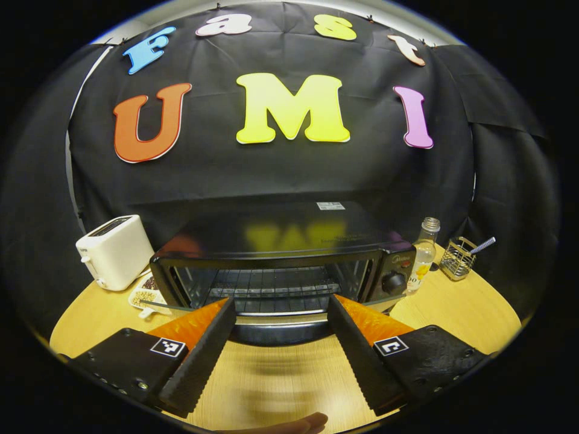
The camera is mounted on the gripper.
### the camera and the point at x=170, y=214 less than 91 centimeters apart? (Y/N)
Y

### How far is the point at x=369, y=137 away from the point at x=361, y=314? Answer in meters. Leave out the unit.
0.563

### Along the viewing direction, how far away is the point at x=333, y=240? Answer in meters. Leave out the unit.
0.215

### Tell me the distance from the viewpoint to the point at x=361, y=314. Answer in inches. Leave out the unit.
4.2

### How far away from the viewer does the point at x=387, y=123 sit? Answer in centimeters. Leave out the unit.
49.2

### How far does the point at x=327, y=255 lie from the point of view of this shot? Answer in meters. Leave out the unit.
0.184

